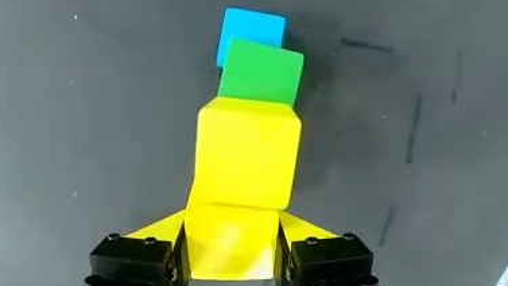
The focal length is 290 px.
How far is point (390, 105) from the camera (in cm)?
16.5
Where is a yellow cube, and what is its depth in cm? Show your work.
Position in the image: (247, 136)
Edge pixels: (198, 148), (295, 158)
Span in pixels = sqrt((295 - 198)^2 + (158 - 148)^2) = 98 px
Real span ≈ 2.9 cm
Depth = focal length * real span / span in pixels = 290 * 2.9 / 98 = 8.6 cm
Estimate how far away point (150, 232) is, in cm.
7.9
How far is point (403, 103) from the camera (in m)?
0.16
